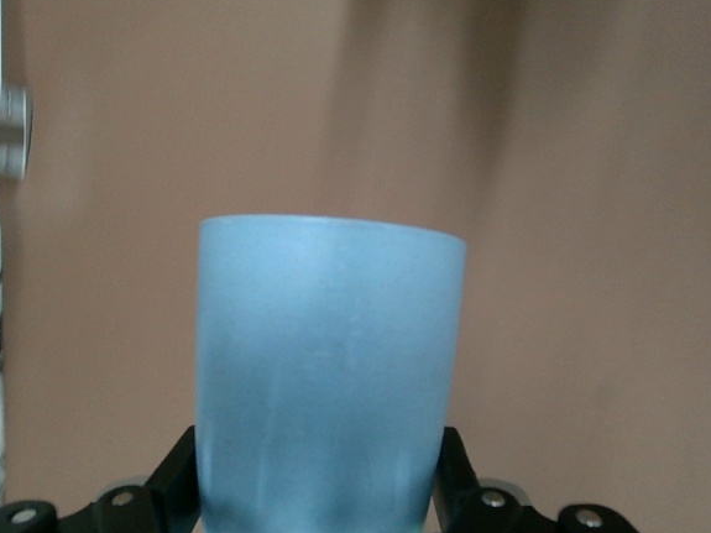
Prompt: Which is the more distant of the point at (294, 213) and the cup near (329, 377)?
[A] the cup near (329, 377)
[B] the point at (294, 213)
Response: B

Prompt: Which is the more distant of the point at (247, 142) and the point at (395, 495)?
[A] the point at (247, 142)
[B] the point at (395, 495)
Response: A

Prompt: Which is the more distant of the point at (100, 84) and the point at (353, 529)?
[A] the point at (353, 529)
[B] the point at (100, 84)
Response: B

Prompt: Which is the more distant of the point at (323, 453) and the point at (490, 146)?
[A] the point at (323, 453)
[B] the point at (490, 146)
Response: B

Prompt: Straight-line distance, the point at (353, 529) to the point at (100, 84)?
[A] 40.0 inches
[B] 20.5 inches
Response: B

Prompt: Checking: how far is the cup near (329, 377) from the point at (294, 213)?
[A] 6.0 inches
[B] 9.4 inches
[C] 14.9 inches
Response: C

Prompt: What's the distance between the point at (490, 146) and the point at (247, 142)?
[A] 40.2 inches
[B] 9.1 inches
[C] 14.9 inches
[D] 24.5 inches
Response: B

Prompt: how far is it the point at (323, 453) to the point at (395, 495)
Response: 1.0 inches

